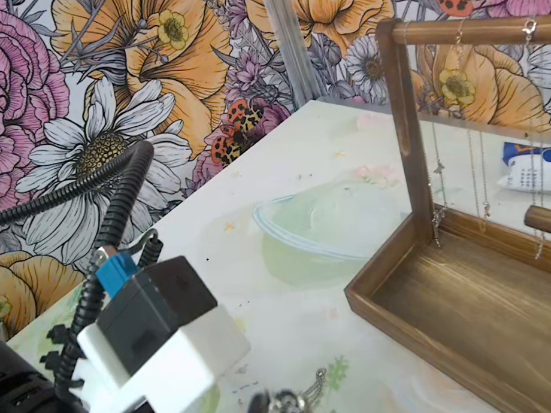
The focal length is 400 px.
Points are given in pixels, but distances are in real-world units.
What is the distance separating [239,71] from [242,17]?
0.326 feet

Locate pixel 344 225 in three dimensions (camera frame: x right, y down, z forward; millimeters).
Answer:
(94, 23, 557)

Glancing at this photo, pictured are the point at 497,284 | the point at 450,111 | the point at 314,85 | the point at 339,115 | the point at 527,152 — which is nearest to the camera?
the point at 497,284

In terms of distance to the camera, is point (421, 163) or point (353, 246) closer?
point (421, 163)

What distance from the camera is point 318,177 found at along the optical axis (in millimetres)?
655

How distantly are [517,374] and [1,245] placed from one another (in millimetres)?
717

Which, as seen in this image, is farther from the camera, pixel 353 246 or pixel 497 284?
pixel 353 246

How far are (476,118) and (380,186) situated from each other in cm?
20.7

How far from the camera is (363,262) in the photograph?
1.640 ft

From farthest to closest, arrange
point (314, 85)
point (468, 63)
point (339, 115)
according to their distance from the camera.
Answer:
point (314, 85) > point (339, 115) > point (468, 63)

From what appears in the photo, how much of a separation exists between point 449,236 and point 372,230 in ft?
0.312

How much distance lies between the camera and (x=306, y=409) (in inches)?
15.68

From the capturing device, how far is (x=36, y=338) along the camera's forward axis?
0.620 metres

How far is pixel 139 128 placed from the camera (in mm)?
724

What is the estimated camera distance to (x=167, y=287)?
5.74 inches

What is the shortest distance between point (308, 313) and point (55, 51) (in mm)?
529

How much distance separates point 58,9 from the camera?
59.6 cm

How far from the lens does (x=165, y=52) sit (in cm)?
71.1

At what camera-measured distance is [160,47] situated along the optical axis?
0.705m

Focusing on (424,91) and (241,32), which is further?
(241,32)

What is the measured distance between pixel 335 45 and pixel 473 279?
52.3 cm

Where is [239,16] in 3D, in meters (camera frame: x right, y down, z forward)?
(-0.072, -0.354, 0.777)

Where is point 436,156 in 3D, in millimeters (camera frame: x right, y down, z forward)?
(237, -70, 589)
